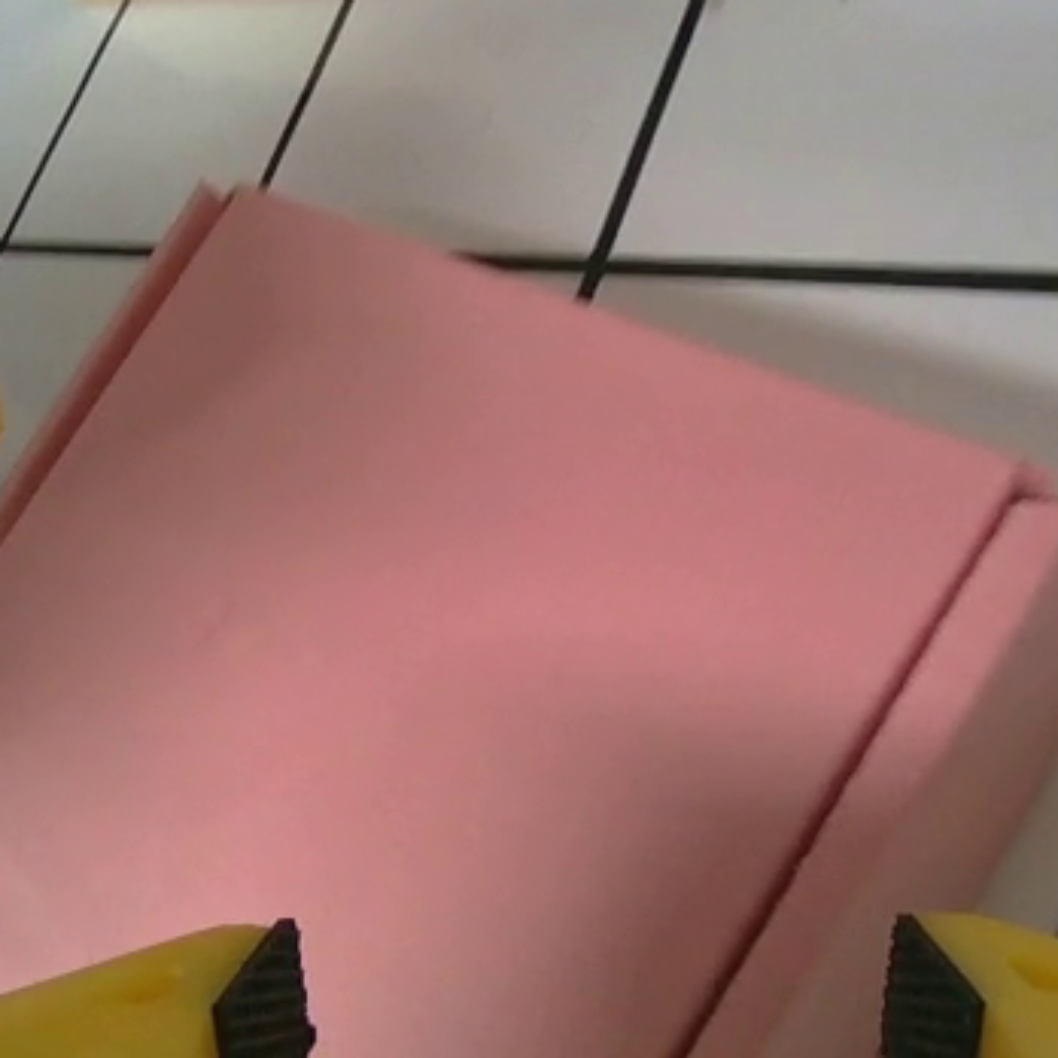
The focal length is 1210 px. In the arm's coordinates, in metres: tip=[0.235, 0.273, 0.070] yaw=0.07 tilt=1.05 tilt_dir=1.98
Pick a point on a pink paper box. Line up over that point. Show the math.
Pink paper box: pixel (418, 606)
Going straight down, the gripper lands at: (735, 1017)
Gap right in the image ≈ -0.037 m
Gap up in the image ≈ 0.051 m
Image right, in the arm's axes = (cos(yaw), sin(yaw)) = (cos(0.07), sin(0.07)) = (0.998, 0.070)
Image up, in the arm's axes = (-sin(yaw), cos(yaw)) = (-0.070, 0.998)
Move = gap right × image right + gap up × image up = -0.037 × (0.998, 0.070) + 0.051 × (-0.070, 0.998) = (-0.040, 0.048) m
Goal = tip + move = (0.235, 0.273) + (-0.040, 0.048) = (0.195, 0.321) m
Distance to move = √((-0.040)² + 0.048²) = 0.062 m
Lined up already (within 0.02 m)? 0.062 ≥ 0.02, so no
